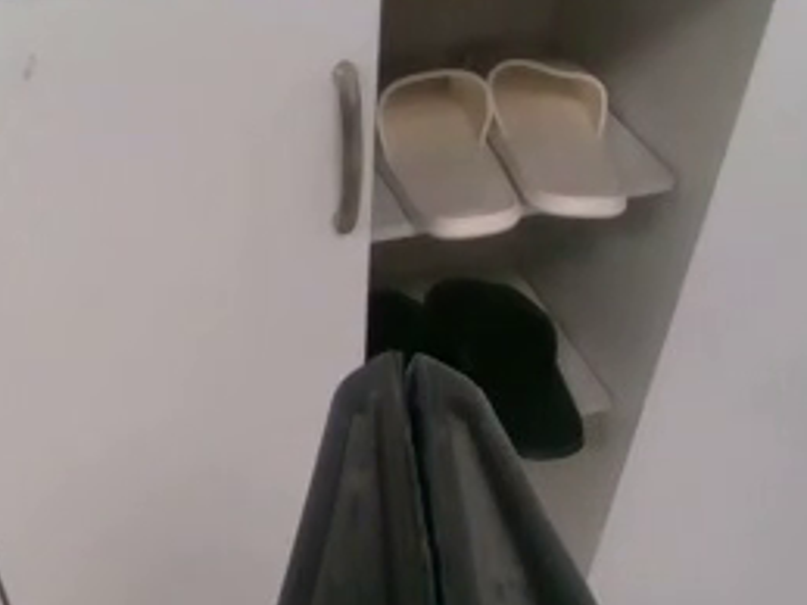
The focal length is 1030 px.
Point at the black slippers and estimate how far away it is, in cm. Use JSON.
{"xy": [531, 357], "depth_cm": 79.0}
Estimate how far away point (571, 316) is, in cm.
80.8
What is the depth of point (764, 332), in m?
0.632
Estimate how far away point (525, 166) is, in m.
0.627
